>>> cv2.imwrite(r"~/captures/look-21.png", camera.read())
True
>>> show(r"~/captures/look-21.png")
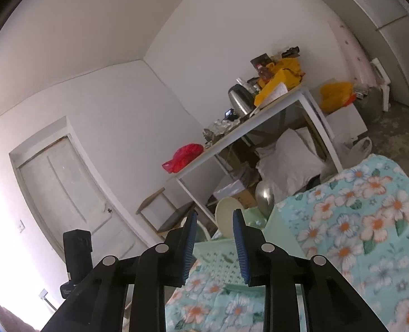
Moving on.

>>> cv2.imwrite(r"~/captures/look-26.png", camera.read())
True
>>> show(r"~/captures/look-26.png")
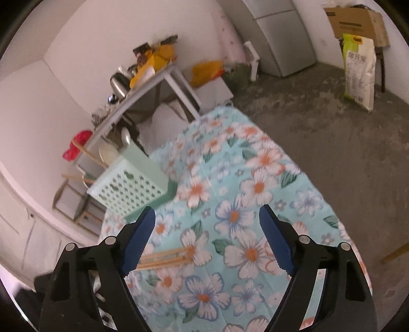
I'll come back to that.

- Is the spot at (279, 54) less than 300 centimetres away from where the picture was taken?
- yes
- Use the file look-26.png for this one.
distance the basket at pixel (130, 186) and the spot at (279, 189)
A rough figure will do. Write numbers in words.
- twenty-seven centimetres
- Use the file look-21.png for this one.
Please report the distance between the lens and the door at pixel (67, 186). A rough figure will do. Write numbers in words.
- one hundred forty centimetres
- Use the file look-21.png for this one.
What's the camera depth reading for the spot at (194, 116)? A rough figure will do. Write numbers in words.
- two hundred fifty-three centimetres
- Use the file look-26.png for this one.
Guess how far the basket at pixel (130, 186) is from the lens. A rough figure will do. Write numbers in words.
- twenty-nine centimetres
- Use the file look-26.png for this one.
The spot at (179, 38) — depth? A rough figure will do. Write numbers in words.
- one hundred forty-one centimetres
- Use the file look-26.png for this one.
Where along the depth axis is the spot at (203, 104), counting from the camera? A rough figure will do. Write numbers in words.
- one hundred forty-nine centimetres
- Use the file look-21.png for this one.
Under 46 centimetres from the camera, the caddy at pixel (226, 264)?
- yes
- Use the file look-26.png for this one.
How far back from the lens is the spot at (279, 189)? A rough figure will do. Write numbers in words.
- twenty-one centimetres
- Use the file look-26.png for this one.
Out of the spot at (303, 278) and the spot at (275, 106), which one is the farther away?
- the spot at (275, 106)
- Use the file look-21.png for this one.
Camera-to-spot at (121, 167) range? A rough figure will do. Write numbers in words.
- one hundred sixty-six centimetres
